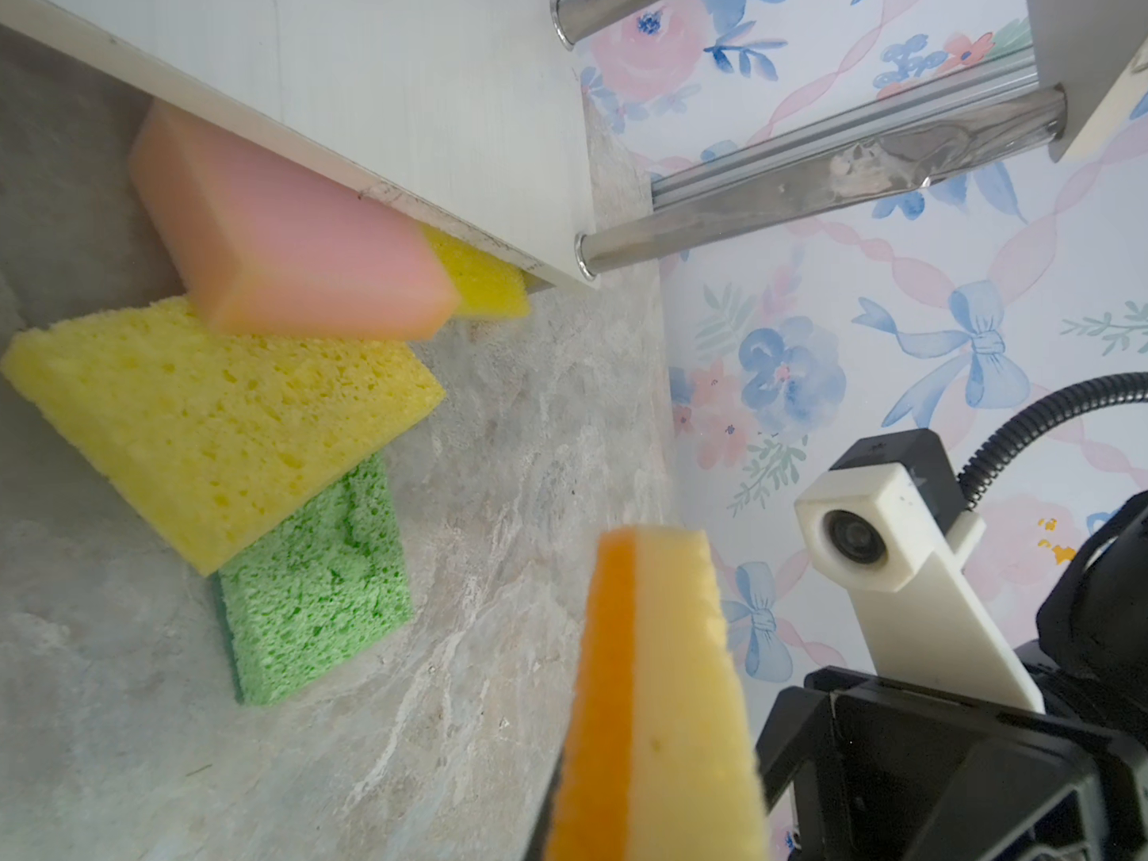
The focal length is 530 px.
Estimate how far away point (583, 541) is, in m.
0.450
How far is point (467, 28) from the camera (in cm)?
27.8
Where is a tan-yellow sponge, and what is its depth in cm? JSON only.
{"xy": [216, 427], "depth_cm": 17.0}
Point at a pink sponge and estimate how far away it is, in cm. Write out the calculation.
Pixel: (300, 259)
Opposite edges: (244, 333), (319, 175)
Size in the image = sqrt((319 - 244)**2 + (333 - 175)**2) = 175 px
Actual size ~ 6.5 cm
Distance = focal length * actual size / size in the image = 530 * 6.5 / 175 = 19.7 cm
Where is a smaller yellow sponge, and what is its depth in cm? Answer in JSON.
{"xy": [491, 282], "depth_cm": 34.4}
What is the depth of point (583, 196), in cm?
37.9
